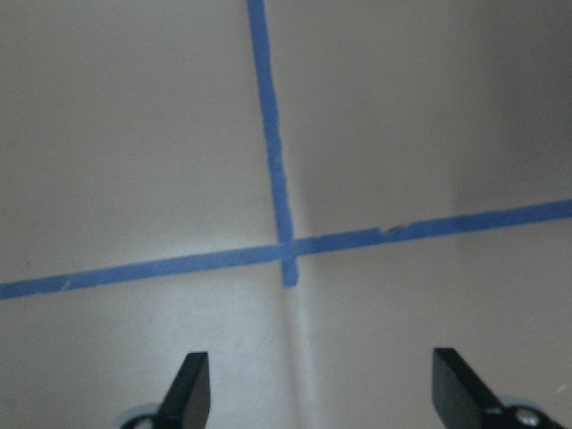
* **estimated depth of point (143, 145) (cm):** 25.2
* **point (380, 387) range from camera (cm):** 24.5
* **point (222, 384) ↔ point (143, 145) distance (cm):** 15.3
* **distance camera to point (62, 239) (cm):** 25.9
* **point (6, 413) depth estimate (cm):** 26.7
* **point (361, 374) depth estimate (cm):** 24.6
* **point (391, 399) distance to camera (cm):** 24.5
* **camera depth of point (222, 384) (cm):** 25.3
